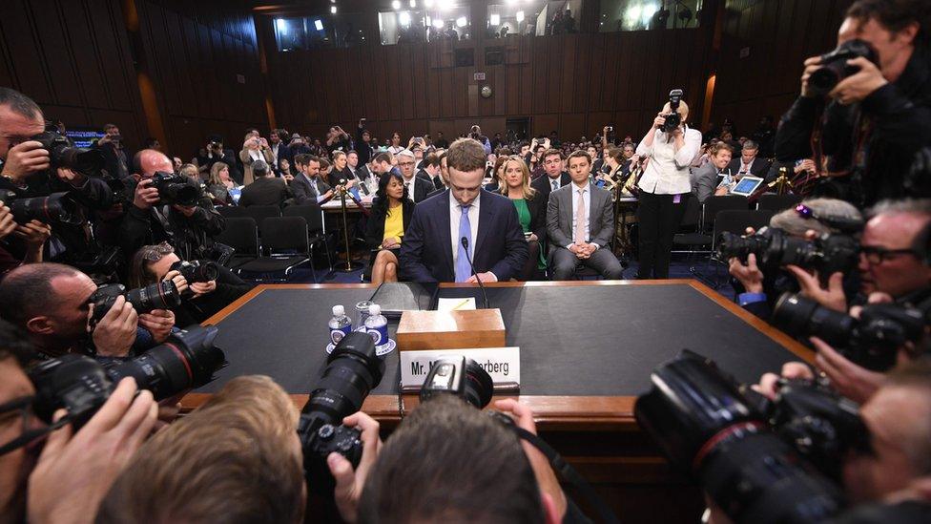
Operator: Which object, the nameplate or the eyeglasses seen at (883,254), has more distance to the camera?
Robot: The nameplate
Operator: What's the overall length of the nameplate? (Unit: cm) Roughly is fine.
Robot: 35 cm
